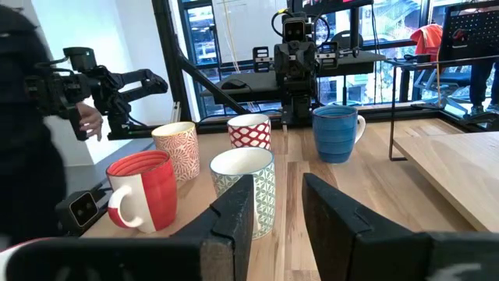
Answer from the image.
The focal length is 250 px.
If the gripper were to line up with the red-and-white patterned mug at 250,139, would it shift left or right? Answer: Left for the red-and-white patterned mug at 250,139.
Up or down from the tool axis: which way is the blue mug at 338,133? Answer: In the gripper's own frame, the vertical direction toward the blue mug at 338,133 is down.
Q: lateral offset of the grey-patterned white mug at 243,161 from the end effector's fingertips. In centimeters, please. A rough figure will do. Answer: About 3 centimeters to the left.
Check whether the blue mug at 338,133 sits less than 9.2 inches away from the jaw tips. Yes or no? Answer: No.
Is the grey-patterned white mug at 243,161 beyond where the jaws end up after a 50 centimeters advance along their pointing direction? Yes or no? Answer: No.
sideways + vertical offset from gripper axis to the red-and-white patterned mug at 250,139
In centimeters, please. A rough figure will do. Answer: Move the gripper 2 centimeters to the left and 11 centimeters down.
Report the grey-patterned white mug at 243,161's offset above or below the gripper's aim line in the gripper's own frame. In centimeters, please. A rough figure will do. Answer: The up/down move of the end effector in its own frame that lines it up with the grey-patterned white mug at 243,161 is 10 centimeters down.
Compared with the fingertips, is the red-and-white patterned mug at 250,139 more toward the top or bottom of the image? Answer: The red-and-white patterned mug at 250,139 is closer to the top edge than the fingertips.
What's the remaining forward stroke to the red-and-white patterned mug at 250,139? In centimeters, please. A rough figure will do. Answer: That'd be 35 centimeters.
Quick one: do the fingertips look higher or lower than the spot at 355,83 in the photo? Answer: The fingertips are lower in the photo.
